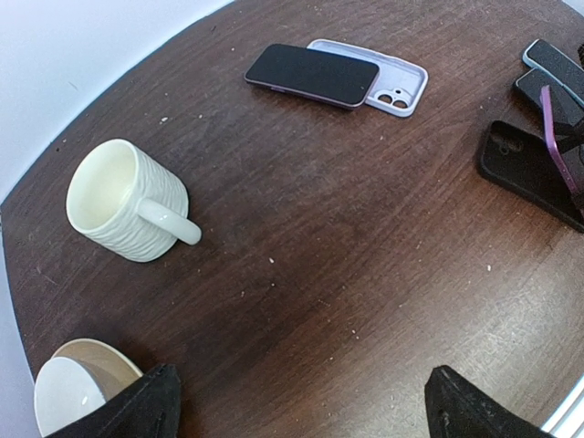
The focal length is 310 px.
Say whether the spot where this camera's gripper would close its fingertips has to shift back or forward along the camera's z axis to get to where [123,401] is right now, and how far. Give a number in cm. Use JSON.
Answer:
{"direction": "back", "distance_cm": 2.9}

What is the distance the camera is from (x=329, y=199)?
27.9 cm

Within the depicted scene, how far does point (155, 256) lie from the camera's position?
28.1 cm

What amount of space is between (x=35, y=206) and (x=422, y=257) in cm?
53.3

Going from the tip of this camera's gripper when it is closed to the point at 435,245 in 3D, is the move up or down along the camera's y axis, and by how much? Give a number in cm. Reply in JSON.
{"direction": "up", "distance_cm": 3.9}

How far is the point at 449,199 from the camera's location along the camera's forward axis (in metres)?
0.261

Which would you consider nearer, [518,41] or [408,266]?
[408,266]

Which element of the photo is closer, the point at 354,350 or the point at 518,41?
the point at 354,350

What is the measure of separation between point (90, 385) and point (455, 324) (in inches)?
12.13

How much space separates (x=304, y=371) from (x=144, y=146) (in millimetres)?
315

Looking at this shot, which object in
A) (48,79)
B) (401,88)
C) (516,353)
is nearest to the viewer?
(516,353)

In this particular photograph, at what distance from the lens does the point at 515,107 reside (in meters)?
0.279

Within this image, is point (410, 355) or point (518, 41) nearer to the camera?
point (410, 355)

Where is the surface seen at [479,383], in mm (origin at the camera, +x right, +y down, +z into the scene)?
(152, 131, 206)

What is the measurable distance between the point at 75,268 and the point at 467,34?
1.971 feet

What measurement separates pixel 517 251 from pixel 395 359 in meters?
0.150

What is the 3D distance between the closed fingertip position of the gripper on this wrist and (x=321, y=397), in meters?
0.159

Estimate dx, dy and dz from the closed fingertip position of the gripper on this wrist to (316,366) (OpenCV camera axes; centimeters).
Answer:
(1.2, 6.0, 14.2)

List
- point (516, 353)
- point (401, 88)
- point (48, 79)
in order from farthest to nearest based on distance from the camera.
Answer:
point (48, 79) → point (401, 88) → point (516, 353)

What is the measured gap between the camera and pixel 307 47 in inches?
13.47

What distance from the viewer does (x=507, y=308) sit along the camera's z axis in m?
0.221

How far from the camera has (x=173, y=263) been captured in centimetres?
28.4

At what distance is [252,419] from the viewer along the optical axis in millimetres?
228

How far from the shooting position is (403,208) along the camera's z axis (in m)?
0.265

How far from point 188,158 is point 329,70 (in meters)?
0.184

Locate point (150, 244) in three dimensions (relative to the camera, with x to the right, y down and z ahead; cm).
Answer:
(-13.7, 1.4, 25.9)

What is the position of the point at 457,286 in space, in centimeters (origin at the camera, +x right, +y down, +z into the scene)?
(13.5, 4.9, 23.6)
